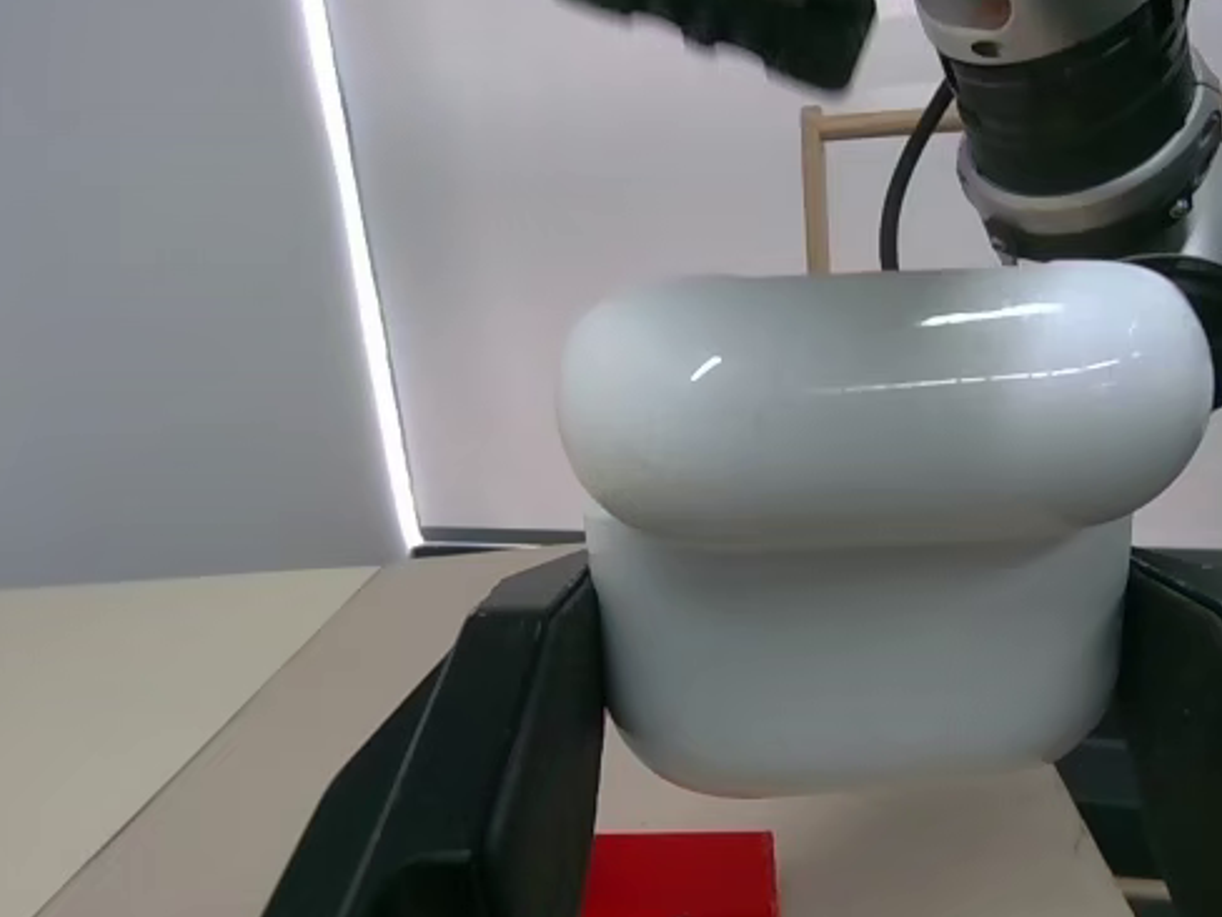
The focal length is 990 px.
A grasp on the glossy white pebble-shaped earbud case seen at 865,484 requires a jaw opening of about 46 mm.
